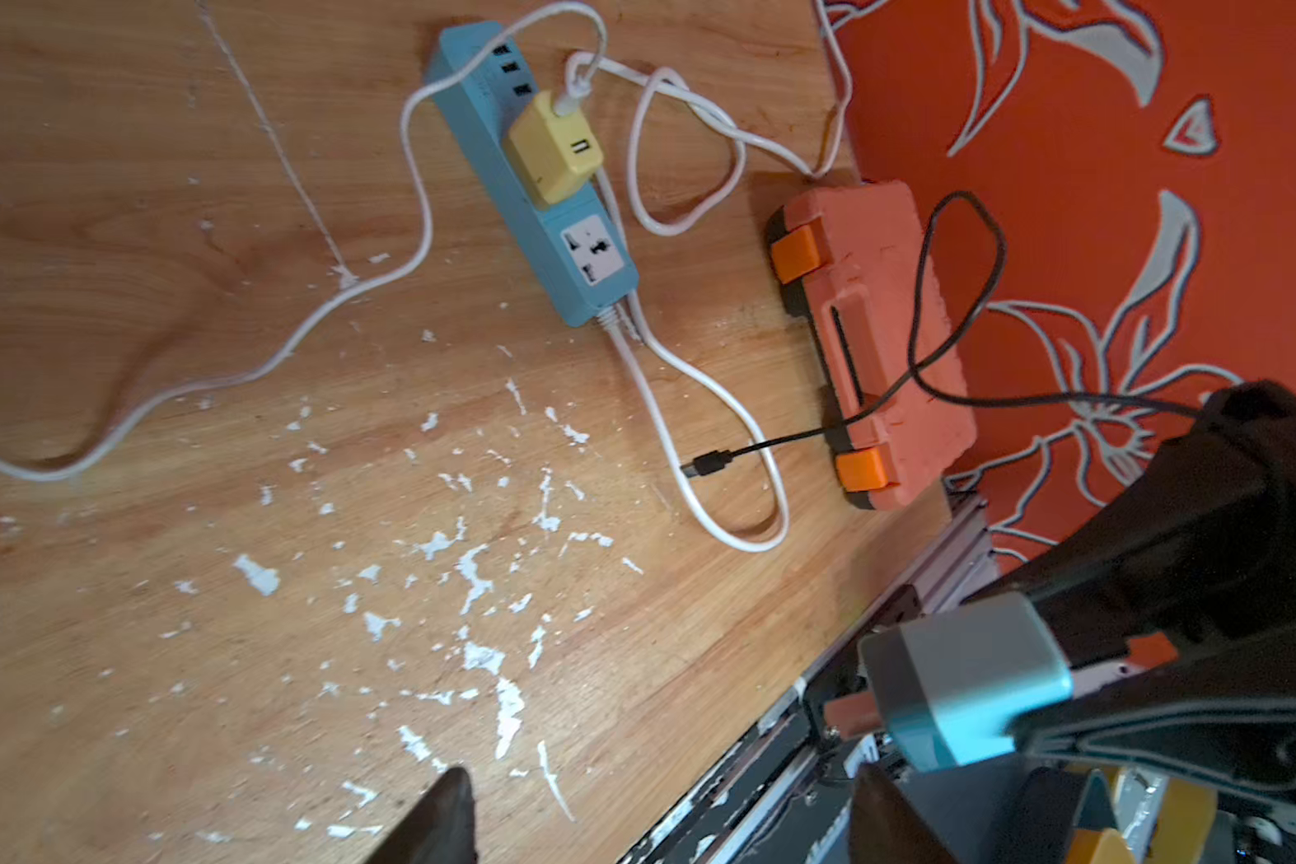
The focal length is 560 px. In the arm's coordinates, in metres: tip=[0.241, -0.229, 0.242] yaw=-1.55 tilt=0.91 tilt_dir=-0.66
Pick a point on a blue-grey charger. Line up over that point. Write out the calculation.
Blue-grey charger: pixel (961, 684)
Where the gripper would land: (366, 664)
Error right in the image ≈ 0.088 m
Error up in the image ≈ 0.009 m, ignoring height (the point only appears below the landing spot because of the viewpoint)
Image right, in the arm's axes = (cos(yaw), sin(yaw)) = (cos(-1.55), sin(-1.55)) = (0.021, -1.000)
Image up, in the arm's axes = (-sin(yaw), cos(yaw)) = (1.000, 0.021)
Move = error right × image right + error up × image up = 0.088 × (0.021, -1.000) + 0.009 × (1.000, 0.021) = (0.011, -0.088) m
Goal = tip + move = (0.241, -0.229) + (0.011, -0.088) = (0.252, -0.317) m
Distance to move = √(0.011² + (-0.088)²) = 0.089 m
Lined up before moving (within 0.02 m)? 0.089 ≥ 0.02, so no
